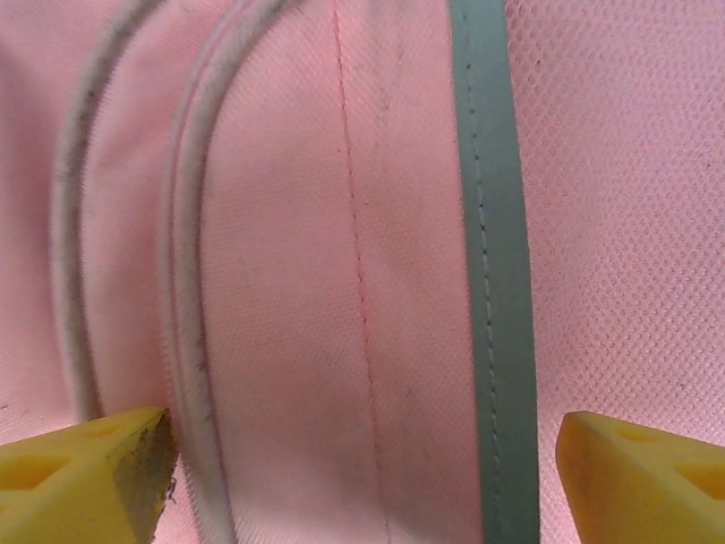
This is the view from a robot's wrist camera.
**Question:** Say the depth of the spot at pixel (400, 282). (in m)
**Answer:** 0.083 m

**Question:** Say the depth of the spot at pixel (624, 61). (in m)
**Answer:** 0.084 m

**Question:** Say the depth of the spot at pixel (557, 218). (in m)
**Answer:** 0.090 m

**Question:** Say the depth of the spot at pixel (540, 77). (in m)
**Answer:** 0.083 m

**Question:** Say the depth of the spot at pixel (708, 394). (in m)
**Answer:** 0.096 m

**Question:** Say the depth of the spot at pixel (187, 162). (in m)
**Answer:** 0.088 m

